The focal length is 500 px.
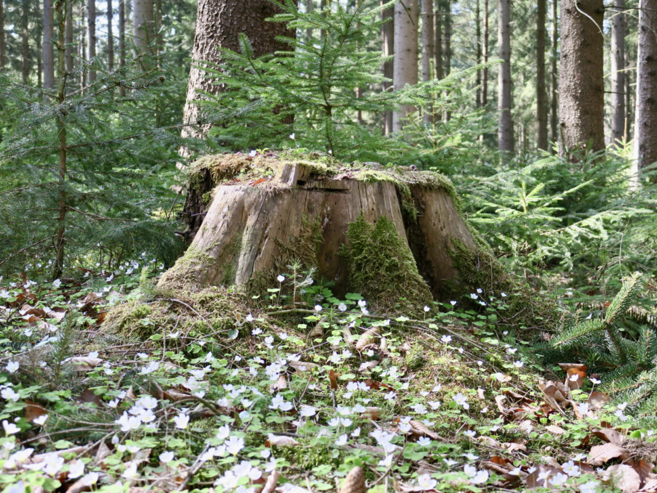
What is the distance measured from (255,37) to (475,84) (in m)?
24.2

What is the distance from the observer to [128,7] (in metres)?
24.4

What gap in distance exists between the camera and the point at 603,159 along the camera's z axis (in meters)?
7.45

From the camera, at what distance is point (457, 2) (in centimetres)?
2246

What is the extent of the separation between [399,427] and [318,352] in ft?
2.80

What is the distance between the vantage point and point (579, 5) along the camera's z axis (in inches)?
305

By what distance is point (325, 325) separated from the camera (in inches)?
117

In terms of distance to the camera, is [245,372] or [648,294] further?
[648,294]

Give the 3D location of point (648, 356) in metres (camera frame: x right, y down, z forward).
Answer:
(1.85, 0.63, 2.90)

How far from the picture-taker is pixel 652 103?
7.75 meters

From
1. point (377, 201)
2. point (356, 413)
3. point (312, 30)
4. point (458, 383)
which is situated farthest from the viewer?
point (312, 30)

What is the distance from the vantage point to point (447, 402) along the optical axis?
2460 millimetres

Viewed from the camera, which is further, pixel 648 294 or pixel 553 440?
pixel 648 294

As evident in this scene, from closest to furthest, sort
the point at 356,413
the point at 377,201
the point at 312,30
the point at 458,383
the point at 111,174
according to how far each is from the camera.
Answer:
1. the point at 356,413
2. the point at 458,383
3. the point at 377,201
4. the point at 111,174
5. the point at 312,30

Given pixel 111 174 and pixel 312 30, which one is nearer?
pixel 111 174

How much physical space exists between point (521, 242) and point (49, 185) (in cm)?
450

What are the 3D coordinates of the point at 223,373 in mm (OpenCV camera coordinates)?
(-514, 621, 2446)

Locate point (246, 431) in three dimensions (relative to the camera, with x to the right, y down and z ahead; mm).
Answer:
(-321, 724, 1966)

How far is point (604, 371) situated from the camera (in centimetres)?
314

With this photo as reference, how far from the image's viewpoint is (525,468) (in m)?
2.08

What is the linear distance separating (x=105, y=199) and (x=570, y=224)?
531 cm

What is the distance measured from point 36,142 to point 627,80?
2996cm

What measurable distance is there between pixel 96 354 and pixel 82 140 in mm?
3096
